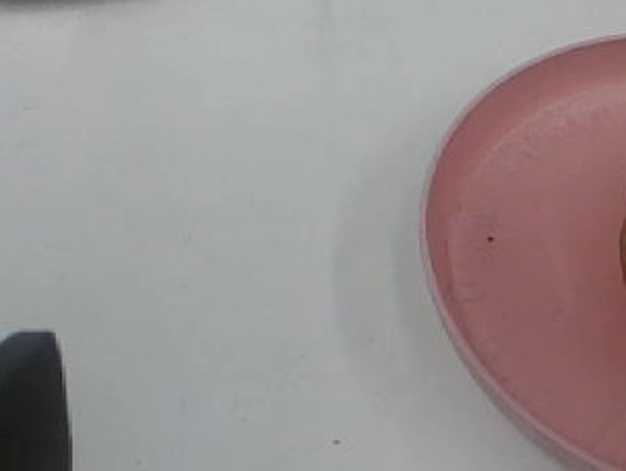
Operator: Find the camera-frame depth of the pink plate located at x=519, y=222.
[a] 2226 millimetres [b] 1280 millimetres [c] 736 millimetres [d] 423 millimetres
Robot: d
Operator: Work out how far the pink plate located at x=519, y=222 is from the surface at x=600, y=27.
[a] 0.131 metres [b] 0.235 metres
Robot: a
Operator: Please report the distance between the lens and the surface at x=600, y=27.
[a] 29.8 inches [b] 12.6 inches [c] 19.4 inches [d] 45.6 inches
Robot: c
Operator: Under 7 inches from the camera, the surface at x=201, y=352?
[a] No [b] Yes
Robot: a
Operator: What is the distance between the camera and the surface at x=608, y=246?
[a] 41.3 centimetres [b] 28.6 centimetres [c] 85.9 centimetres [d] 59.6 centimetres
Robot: a
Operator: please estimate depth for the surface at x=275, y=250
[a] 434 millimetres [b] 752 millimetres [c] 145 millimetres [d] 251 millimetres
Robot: a
